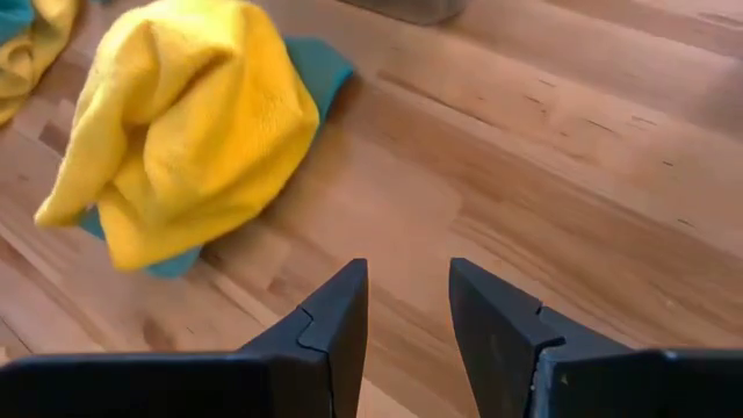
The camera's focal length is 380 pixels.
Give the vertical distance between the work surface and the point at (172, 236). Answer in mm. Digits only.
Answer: 43
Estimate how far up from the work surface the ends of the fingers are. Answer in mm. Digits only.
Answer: 127
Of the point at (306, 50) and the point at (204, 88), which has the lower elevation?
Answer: point at (306, 50)
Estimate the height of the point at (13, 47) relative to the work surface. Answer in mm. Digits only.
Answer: 24
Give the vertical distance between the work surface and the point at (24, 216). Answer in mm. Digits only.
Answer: 0
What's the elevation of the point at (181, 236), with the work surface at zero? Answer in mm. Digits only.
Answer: 41
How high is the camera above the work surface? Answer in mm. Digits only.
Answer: 237
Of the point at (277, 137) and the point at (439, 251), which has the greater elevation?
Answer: point at (277, 137)
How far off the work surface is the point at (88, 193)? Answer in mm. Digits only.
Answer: 64
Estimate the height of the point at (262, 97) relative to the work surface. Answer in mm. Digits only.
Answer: 61
